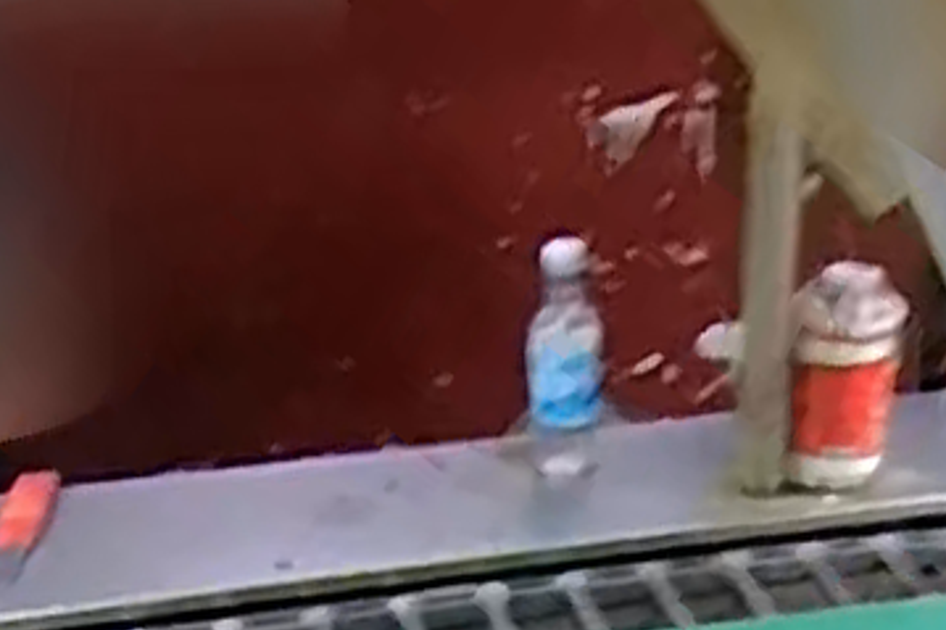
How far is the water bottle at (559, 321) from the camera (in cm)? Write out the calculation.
Opposite edges: (564, 235), (564, 432)
Actual size: about 17.8 cm
Size in pixels = 432 - 235 = 197 px
Focal length: about 1690 px
Depth = focal length * actual size / size in pixels = 1690 * 17.8 / 197 = 152.7 cm
